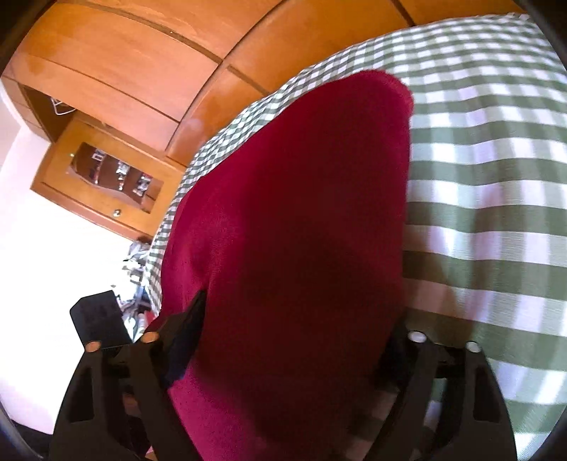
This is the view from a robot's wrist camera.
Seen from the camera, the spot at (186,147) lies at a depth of 86.1 cm.
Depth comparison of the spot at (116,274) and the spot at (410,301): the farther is the spot at (116,274).
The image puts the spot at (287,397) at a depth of 6.9 cm.
